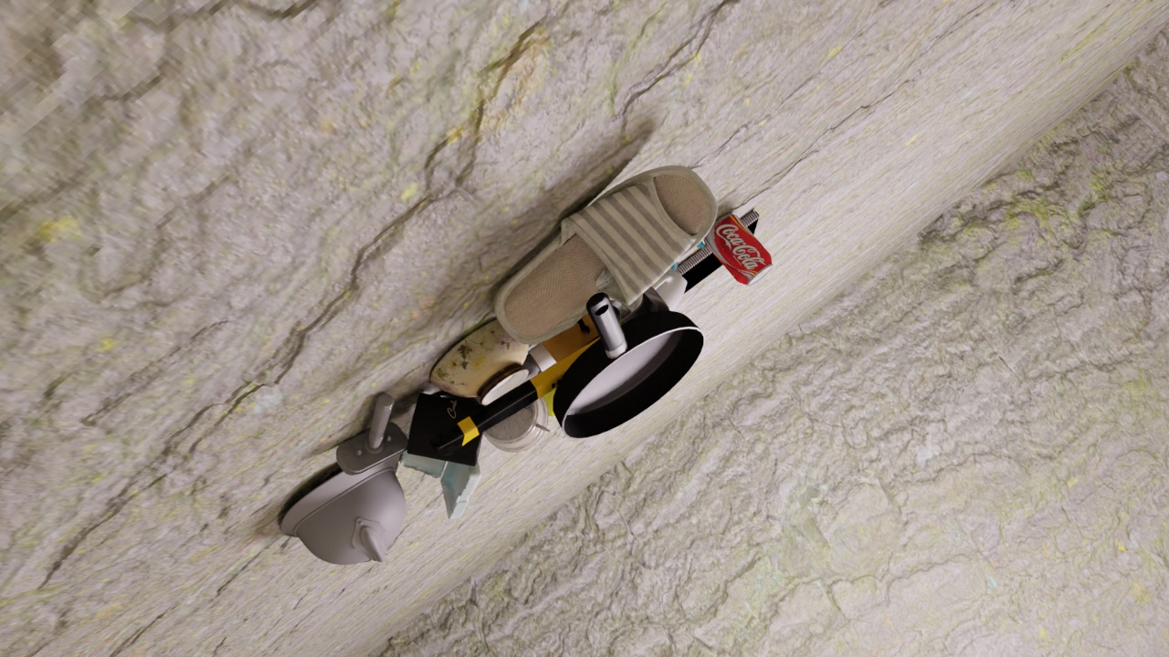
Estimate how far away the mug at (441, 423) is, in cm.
107.6
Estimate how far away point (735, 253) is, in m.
1.25
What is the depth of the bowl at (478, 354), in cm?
105.7
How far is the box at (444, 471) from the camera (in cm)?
118.3
